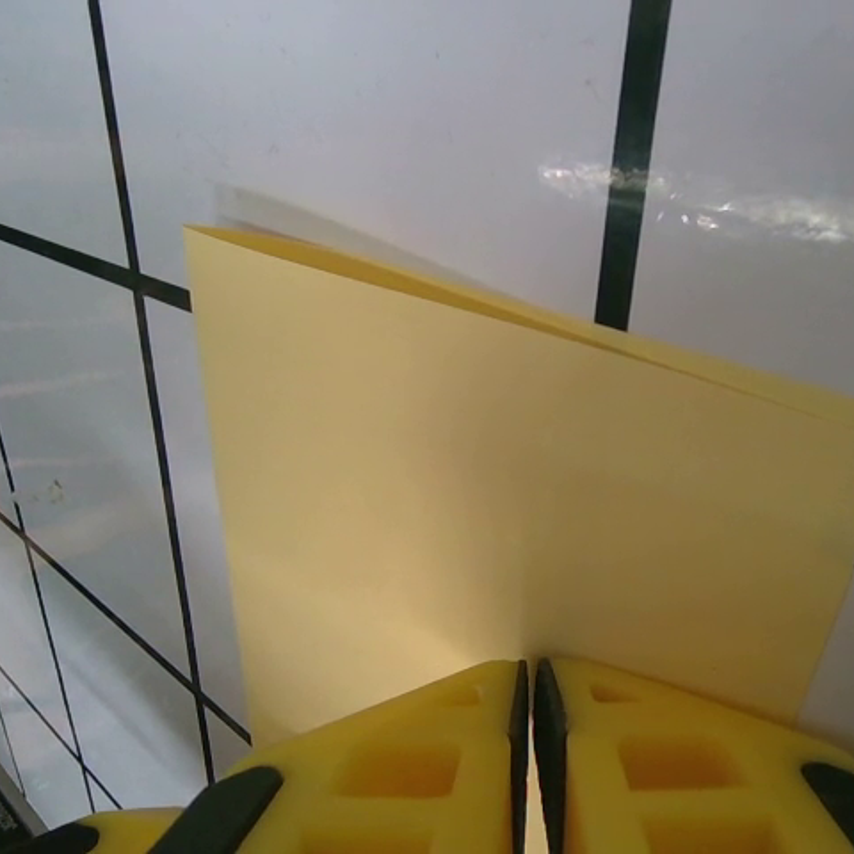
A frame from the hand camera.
**Question:** How distant is the yellow paper sheet at (459,488) from the gripper fingertips?
**Answer:** roughly 29 millimeters

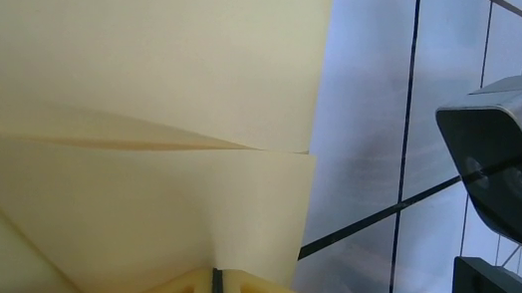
**Question:** How distant is the paper at (109,61) from the gripper fingertips?
**Answer:** roughly 58 millimeters

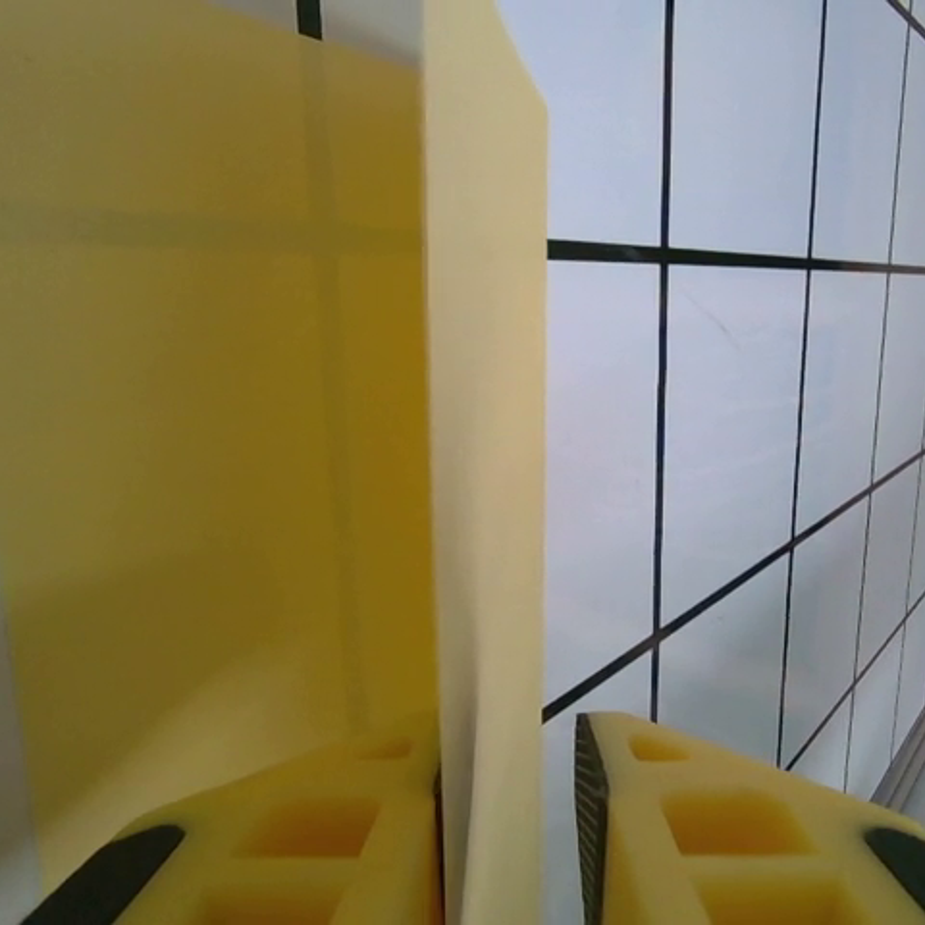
**Question:** How distant is the yellow paper sheet at (189,182) from the gripper fingertips?
**Answer:** roughly 81 millimeters

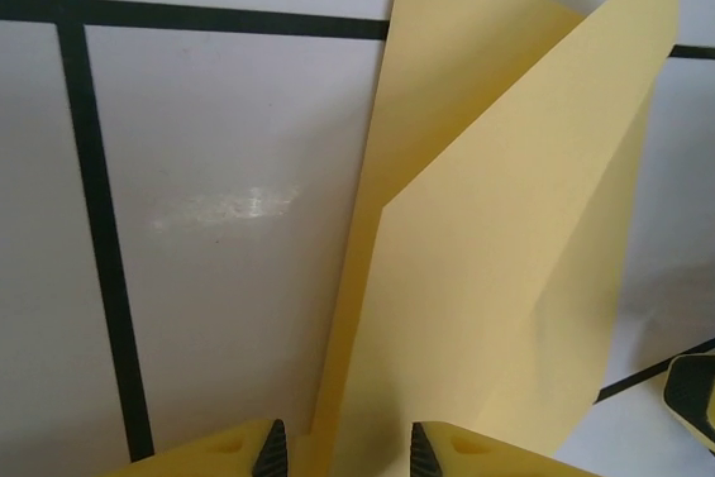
**Question:** How distant is the yellow paper sheet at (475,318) from the gripper fingertips?
**Answer:** roughly 36 millimeters

